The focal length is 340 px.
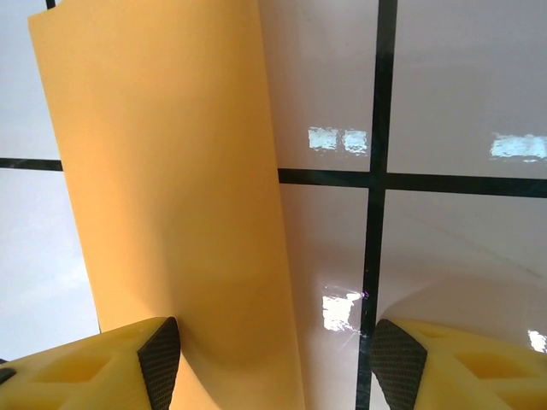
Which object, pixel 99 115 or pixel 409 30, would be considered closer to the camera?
pixel 409 30

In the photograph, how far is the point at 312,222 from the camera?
0.293 feet

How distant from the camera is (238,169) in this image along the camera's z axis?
84 millimetres

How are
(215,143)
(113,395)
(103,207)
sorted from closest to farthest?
(113,395)
(215,143)
(103,207)

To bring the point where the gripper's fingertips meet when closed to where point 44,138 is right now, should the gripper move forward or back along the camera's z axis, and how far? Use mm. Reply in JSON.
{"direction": "forward", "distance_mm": 25}

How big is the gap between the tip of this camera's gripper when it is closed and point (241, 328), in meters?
0.011

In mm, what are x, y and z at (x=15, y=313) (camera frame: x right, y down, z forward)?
(-117, 47, 151)

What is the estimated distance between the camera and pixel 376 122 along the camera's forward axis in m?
0.078

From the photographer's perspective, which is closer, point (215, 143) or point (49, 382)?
point (49, 382)

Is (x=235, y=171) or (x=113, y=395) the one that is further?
(x=235, y=171)

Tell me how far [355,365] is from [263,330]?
1.10 inches

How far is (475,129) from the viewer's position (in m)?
0.071

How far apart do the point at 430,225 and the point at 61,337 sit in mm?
152

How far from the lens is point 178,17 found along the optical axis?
8.0cm

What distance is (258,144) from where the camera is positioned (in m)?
0.083

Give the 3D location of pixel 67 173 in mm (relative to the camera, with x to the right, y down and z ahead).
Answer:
(-71, -12, 115)

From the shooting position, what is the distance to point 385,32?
73 millimetres

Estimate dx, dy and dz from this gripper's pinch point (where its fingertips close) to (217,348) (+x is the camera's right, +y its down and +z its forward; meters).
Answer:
(-0.018, 0.006, 0.005)

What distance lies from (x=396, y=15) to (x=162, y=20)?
0.177 feet

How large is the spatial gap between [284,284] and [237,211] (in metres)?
0.025

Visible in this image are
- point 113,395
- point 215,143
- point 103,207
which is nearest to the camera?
point 113,395

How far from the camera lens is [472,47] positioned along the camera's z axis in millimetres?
68

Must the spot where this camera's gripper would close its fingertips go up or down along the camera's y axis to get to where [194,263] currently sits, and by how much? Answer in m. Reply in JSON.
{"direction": "up", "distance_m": 0.019}

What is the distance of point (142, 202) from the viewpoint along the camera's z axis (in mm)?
98

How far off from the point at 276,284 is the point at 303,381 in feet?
0.116

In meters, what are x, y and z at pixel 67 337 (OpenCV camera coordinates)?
(-0.087, 0.055, 0.142)

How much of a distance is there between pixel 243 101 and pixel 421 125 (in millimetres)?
41
